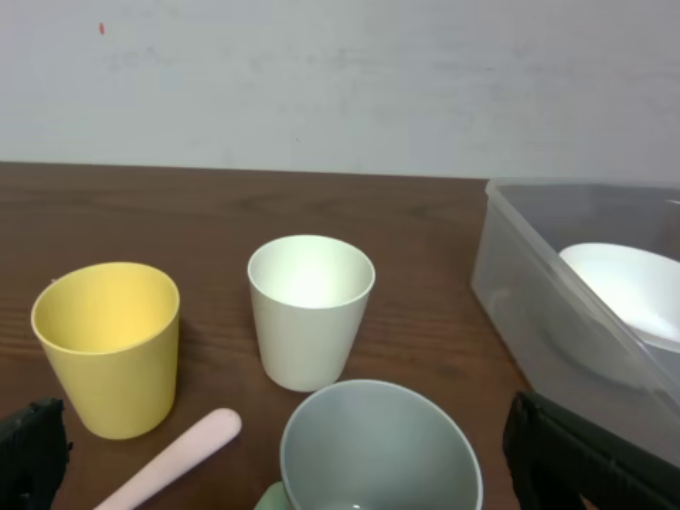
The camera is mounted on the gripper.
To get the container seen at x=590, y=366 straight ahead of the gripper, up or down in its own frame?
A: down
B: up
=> A
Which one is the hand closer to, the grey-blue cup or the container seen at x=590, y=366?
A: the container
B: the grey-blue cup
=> B
